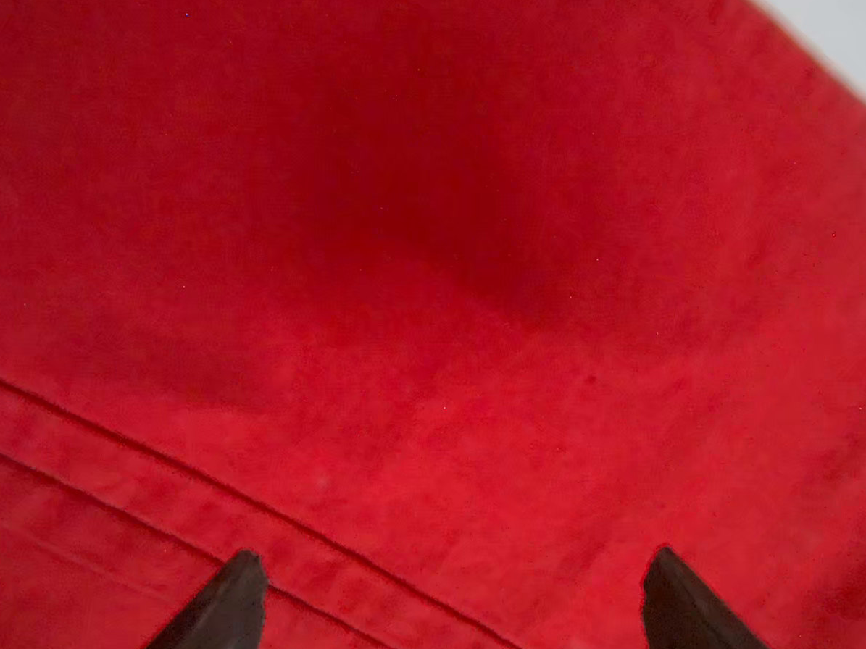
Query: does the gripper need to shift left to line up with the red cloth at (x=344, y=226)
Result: yes
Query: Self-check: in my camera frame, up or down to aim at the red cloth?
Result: up
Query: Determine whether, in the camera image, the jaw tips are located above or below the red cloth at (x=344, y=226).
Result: below
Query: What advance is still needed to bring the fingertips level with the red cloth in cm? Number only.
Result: 5.4
